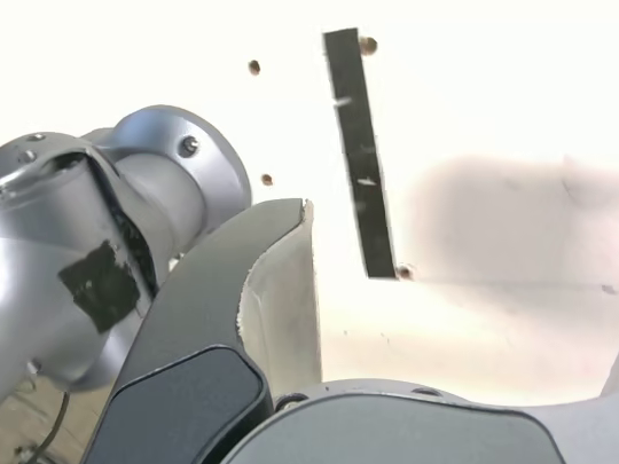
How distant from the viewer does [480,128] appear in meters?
0.22

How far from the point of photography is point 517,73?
0.674 feet

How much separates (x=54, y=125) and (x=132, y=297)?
0.548ft

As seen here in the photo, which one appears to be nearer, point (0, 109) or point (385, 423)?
point (385, 423)

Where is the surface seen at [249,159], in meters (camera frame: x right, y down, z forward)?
(-0.037, -0.044, 0.278)

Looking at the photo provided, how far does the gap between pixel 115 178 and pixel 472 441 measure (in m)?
0.21

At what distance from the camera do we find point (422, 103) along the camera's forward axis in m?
0.23

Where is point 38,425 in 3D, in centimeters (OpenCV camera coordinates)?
(-167.2, 119.5, 269.3)

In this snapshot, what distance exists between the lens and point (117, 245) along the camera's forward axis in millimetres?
219

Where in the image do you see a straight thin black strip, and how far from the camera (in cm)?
[358,155], 25.3 cm

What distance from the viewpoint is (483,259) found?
0.854ft

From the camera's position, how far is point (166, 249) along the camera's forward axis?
0.815 ft

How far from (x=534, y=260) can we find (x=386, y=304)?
9.6 centimetres

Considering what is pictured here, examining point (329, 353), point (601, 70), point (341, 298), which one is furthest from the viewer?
point (329, 353)

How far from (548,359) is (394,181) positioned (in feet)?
0.51

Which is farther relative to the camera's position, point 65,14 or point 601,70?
point 65,14

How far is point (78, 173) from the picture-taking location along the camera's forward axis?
199mm

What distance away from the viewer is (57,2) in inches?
10.43
